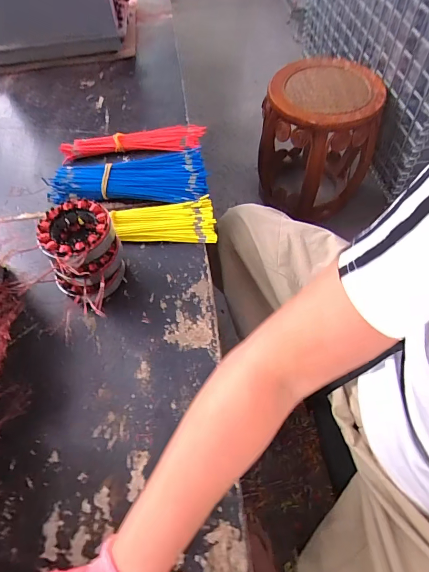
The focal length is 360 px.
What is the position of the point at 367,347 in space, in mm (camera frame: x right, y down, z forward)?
(113, 46, 265)

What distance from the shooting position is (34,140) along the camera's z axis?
0.66m

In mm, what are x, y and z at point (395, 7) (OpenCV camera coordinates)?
(450, -692, 891)

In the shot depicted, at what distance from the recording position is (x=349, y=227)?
1195 mm

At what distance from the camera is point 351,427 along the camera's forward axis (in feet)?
1.57

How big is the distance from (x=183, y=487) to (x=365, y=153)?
1.03m

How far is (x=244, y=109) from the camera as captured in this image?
1494 millimetres

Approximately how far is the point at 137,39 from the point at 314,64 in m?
0.54

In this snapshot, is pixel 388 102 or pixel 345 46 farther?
pixel 345 46

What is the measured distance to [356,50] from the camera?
3.614ft

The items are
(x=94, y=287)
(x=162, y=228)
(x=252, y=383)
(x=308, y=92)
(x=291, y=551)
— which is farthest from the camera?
(x=308, y=92)

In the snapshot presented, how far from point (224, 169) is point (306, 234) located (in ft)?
2.74

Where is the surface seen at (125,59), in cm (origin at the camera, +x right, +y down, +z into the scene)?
(-19.0, -48.2, 76.3)

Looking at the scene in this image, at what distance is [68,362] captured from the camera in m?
0.45

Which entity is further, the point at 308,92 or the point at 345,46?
the point at 345,46

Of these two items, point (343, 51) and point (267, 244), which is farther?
point (343, 51)

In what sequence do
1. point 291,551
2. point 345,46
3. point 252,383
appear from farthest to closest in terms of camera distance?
point 345,46
point 291,551
point 252,383

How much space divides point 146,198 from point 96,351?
0.797 feet

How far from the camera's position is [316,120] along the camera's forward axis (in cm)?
91.3

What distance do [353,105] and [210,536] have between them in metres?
1.00

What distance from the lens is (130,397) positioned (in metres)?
0.41

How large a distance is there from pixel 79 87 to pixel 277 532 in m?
1.04

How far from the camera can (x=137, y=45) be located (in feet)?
2.54
